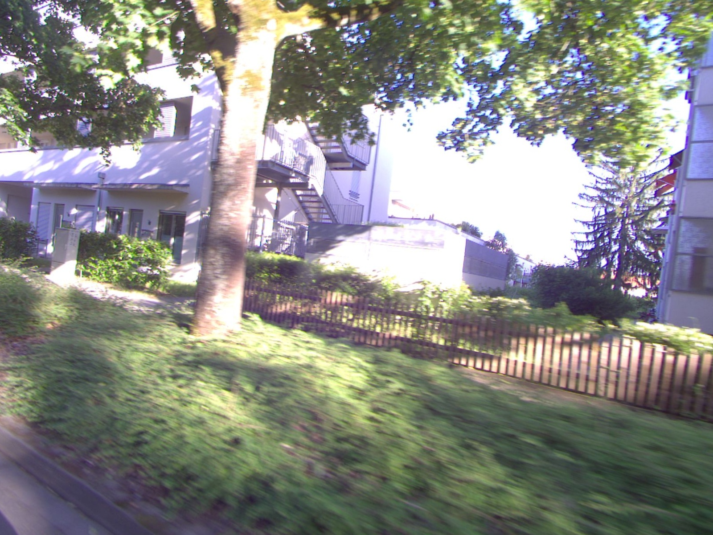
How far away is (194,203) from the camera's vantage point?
16355mm

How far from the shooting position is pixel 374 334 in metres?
7.71

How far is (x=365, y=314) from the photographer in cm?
789

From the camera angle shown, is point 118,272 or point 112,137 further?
point 118,272

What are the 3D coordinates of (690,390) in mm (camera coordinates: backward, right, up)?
(-5371, 4136, -1468)

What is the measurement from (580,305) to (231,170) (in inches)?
922

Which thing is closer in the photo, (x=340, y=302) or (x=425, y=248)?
(x=340, y=302)

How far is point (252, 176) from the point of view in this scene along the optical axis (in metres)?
4.56

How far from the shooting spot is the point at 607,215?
47509mm

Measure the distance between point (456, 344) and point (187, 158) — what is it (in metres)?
13.5

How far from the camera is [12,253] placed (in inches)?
631

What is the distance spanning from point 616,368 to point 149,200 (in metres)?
17.3

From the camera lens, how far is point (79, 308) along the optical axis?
6383 mm

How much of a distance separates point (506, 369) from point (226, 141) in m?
5.63

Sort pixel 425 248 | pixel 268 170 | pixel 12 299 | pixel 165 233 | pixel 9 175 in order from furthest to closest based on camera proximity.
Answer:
1. pixel 9 175
2. pixel 165 233
3. pixel 268 170
4. pixel 425 248
5. pixel 12 299

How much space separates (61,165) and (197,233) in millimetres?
10990

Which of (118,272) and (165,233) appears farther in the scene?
(165,233)

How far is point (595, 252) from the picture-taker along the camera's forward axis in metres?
49.8

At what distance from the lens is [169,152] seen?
17382 millimetres

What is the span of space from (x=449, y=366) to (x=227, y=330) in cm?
383

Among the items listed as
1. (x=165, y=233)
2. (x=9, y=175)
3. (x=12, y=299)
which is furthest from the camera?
(x=9, y=175)

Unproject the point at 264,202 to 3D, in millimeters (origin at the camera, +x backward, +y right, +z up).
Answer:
(-18844, -3933, 2653)

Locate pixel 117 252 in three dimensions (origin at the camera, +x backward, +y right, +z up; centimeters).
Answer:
(-1261, -680, 40)
